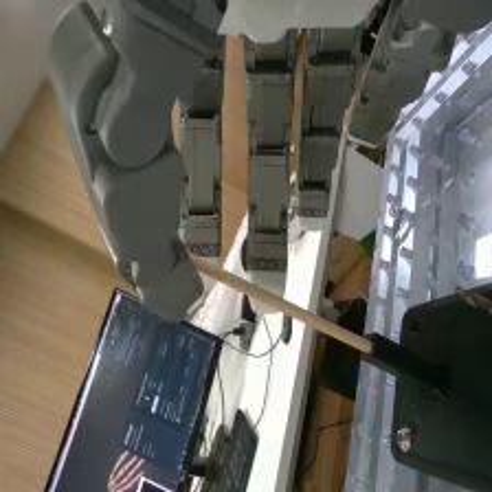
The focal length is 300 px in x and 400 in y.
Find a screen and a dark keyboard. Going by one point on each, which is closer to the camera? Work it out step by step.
Screen: at (143, 385), depth ≈ 80.8 cm
Dark keyboard: at (236, 453), depth ≈ 64.5 cm
Comparison: 64.5 < 80.8
Closer: dark keyboard
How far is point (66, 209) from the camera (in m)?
2.500
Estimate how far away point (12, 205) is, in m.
2.427
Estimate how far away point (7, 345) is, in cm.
219.7
